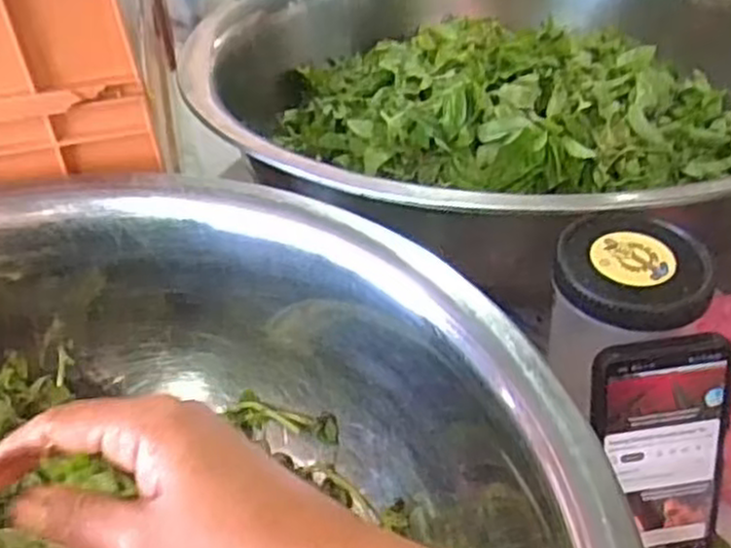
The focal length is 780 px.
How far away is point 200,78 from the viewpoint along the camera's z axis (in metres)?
0.72

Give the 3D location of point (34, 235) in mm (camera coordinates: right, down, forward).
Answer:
(-220, -26, 523)

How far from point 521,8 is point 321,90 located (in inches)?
12.03

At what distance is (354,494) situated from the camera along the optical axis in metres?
0.53

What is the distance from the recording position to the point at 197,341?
59.3 cm

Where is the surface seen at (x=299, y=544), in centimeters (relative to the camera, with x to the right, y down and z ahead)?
(-2.2, 9.1, 26.2)

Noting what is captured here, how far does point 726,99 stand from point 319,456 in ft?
1.99

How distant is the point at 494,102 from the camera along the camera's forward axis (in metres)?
0.63

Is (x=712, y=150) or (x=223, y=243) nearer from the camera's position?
(x=223, y=243)

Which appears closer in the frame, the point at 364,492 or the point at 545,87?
the point at 364,492

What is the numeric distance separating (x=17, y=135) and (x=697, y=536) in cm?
52.4

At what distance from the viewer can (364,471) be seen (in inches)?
20.88

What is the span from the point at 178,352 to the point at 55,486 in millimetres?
313

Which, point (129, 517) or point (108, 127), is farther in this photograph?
point (108, 127)

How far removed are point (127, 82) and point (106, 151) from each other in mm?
62

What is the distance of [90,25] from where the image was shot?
0.51m

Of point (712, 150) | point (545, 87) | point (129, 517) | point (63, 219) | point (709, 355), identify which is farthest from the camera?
point (712, 150)

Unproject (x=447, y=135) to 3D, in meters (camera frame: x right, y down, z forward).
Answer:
(0.066, -0.111, 0.628)

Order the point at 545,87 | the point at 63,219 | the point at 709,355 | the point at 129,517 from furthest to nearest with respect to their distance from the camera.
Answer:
the point at 545,87, the point at 63,219, the point at 709,355, the point at 129,517

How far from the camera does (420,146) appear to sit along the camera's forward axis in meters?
0.63

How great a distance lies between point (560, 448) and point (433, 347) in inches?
4.00

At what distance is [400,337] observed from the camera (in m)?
0.48

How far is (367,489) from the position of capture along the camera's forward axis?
52.7 cm
